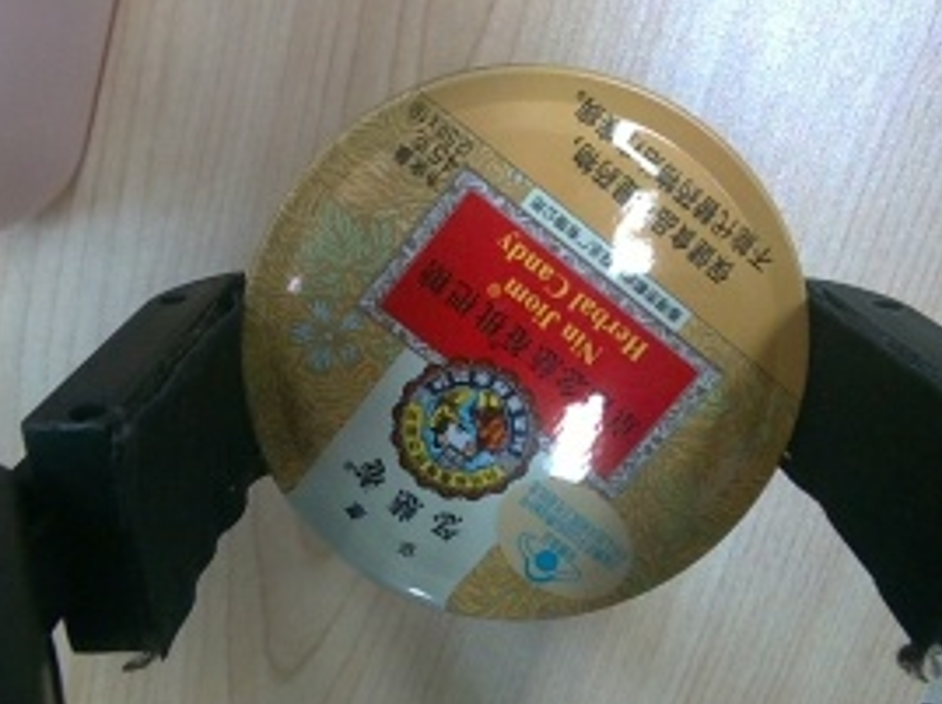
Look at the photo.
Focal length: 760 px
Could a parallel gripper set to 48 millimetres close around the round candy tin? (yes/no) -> no
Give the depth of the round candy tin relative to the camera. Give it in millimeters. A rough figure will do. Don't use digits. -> eighty-eight millimetres
